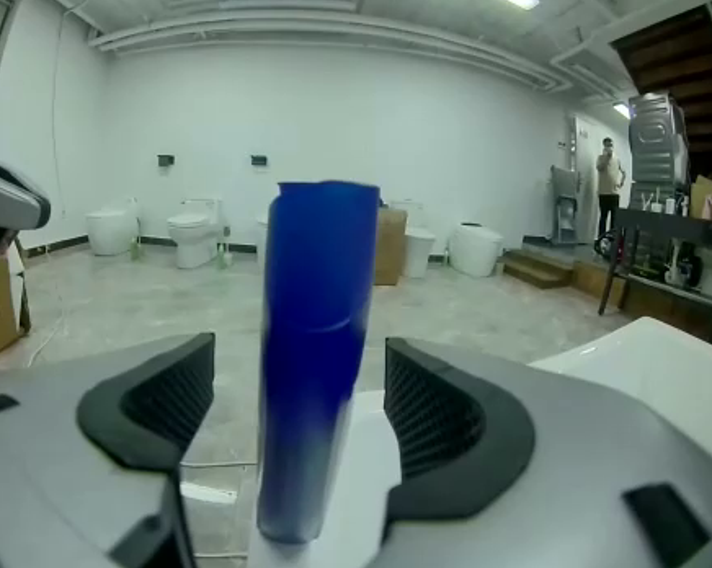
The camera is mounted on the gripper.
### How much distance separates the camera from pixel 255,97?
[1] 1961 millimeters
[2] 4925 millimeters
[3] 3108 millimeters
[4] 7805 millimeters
[1]

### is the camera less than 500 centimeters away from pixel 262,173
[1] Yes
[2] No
[1]

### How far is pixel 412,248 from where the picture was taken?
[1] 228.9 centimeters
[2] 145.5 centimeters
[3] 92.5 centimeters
[1]

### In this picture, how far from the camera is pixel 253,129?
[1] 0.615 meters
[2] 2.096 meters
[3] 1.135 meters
[2]

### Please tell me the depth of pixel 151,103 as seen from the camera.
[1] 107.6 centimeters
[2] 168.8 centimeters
[2]

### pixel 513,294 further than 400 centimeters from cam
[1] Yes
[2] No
[2]

